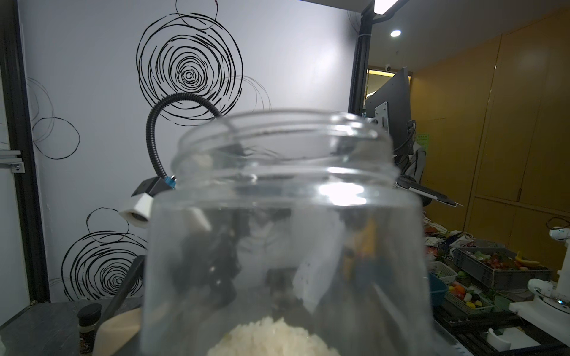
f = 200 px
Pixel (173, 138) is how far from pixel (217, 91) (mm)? 204 mm
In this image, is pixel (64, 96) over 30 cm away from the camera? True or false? true
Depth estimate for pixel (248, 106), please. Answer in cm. 67.2 cm
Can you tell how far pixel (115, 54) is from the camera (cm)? 58.5 cm
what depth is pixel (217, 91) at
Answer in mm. 648 mm
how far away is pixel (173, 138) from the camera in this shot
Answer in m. 0.645 m
